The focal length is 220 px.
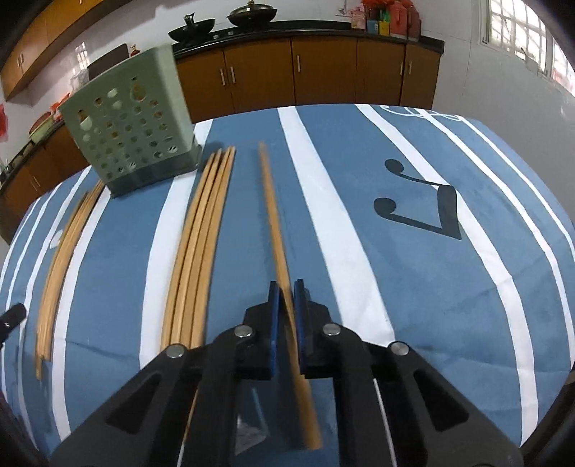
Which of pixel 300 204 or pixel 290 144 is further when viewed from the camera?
pixel 290 144

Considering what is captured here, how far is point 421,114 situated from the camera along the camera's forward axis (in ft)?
1.012

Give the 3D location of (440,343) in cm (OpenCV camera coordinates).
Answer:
(9.4, 6.7, 9.8)

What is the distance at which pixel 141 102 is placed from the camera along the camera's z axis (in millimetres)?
142

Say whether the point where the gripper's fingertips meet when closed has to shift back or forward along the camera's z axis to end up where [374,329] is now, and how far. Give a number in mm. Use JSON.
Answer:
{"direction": "back", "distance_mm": 18}

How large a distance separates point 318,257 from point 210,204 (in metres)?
0.098

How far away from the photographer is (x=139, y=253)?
15.6 cm

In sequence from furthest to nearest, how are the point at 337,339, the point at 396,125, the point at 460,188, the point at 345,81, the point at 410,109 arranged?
the point at 345,81 → the point at 410,109 → the point at 396,125 → the point at 460,188 → the point at 337,339

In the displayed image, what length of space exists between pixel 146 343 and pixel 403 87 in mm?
1799

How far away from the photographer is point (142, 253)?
15.6 centimetres

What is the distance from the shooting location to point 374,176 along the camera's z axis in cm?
19.3

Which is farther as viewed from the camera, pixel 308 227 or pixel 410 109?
pixel 410 109

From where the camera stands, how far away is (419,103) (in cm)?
127.0

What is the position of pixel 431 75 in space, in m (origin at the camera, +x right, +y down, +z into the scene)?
(1.093, -1.198, 1.067)

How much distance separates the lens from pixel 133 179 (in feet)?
0.667

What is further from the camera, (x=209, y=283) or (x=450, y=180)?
(x=450, y=180)

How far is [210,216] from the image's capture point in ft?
0.550

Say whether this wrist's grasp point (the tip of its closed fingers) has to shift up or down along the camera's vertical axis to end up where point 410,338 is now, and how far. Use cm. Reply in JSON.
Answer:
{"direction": "down", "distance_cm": 2.5}

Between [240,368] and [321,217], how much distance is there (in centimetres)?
12.4

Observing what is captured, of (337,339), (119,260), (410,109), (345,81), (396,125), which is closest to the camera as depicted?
(337,339)

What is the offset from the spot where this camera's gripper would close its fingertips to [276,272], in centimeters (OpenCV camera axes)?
(-0.7, -1.3, 0.9)

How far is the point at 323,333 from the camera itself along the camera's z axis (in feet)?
0.249

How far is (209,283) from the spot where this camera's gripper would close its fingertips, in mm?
52

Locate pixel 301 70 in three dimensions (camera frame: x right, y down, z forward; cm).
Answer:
(8.7, -96.0, 103.0)

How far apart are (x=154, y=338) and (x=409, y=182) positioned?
24.7cm

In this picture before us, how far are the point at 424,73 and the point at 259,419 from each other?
6.260ft

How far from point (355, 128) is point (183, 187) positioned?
0.223 metres
